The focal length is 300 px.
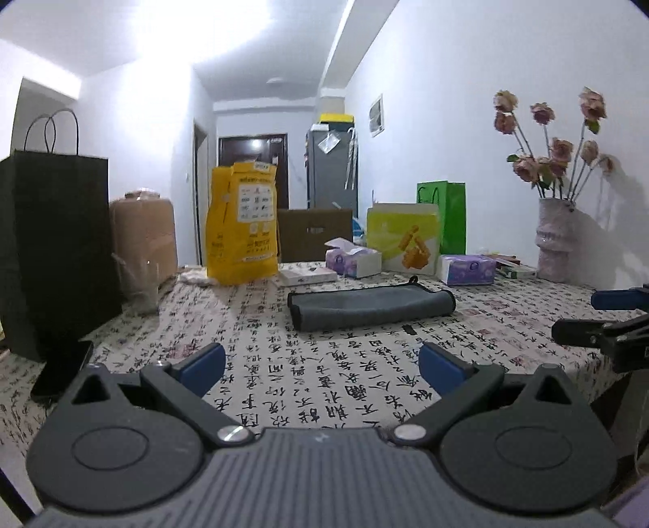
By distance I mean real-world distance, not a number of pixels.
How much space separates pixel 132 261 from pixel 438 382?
0.628m

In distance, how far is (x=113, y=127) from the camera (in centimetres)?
240.2

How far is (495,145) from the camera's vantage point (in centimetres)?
104.5

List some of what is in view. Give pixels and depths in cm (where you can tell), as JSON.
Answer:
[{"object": "yellow-green box", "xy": [403, 238], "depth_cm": 82.6}, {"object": "black paper bag", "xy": [53, 247]}, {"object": "grey towel", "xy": [371, 306]}, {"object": "calligraphy-print tablecloth", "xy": [324, 390], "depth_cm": 31.6}, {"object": "yellow bag", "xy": [243, 221], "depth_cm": 71.8}, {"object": "phone", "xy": [61, 372]}]

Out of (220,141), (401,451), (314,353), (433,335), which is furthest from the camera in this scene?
(220,141)

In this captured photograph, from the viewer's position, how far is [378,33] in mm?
2127

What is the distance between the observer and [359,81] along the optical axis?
295.9cm

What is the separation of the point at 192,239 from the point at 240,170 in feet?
10.403

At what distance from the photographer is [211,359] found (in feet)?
0.400

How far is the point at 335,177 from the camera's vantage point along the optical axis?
11.102 ft

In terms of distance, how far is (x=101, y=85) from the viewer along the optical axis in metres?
2.254

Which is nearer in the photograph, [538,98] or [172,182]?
[538,98]

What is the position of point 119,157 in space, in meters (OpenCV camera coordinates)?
(-2.131, -1.184, 2.483)

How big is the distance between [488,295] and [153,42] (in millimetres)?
3496

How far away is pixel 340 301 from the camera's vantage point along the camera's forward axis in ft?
1.884

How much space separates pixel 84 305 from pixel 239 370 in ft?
1.082

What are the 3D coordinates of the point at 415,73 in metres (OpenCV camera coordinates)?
(0.608, -1.298, 1.622)

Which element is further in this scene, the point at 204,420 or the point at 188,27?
the point at 188,27
